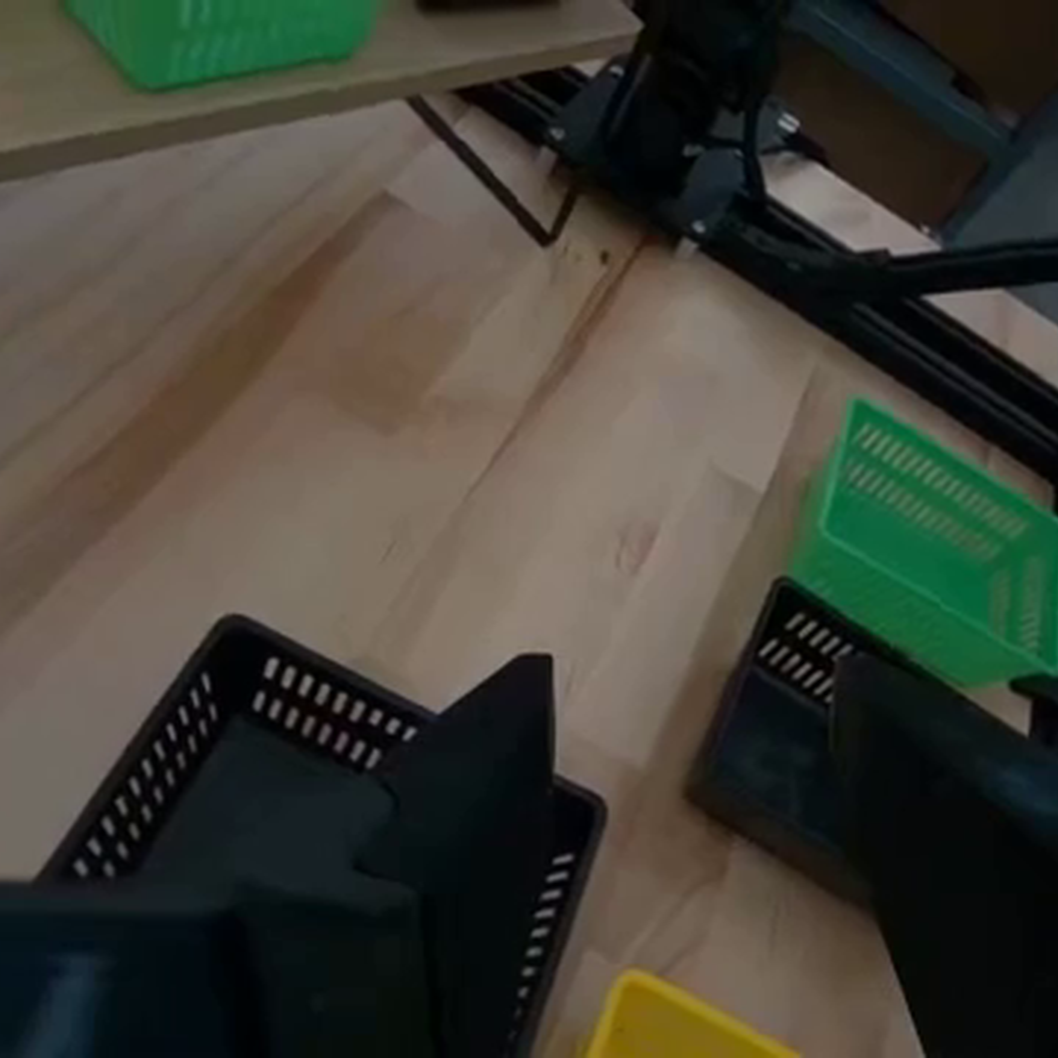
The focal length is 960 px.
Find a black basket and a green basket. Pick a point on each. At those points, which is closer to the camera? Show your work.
Black basket: at (254, 680), depth ≈ 34.7 cm
Green basket: at (177, 42), depth ≈ 29.6 cm
Depths: 29.6 < 34.7
Closer: green basket
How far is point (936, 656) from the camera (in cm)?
50.8
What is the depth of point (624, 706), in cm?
43.9
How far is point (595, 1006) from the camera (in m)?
0.37
